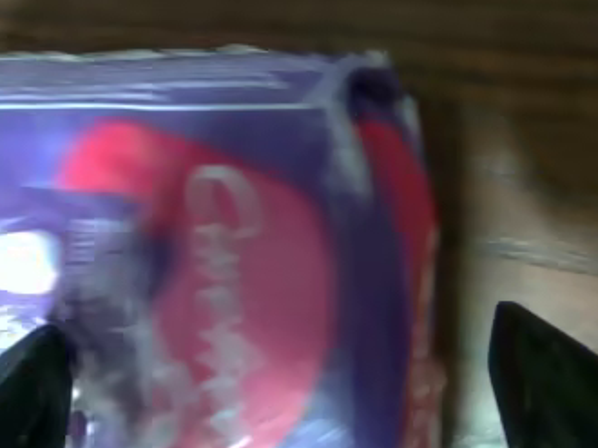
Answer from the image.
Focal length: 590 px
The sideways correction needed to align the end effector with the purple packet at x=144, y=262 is 1.8 centimeters left.
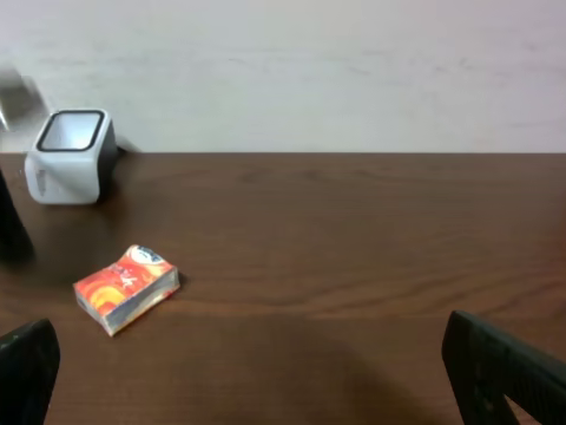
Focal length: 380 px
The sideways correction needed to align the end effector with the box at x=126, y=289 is 9.4 centimeters left.
